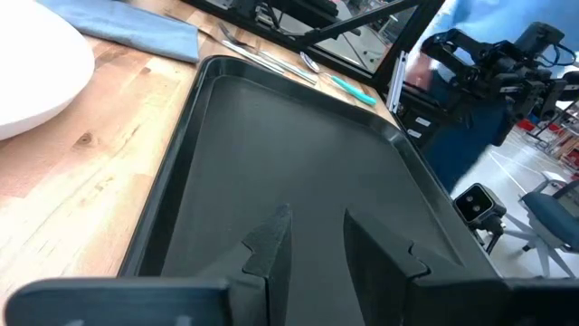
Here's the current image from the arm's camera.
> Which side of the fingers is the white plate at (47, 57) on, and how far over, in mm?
That's 254 mm left.
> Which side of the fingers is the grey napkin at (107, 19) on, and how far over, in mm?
That's 258 mm left.
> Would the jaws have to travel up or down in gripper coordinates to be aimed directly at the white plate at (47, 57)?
The gripper should go up.
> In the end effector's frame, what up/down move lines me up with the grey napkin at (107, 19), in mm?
It's 107 mm up.
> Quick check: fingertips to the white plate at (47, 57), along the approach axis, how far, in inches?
About 8.3 in, forward only.
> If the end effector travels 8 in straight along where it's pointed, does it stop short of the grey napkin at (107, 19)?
yes
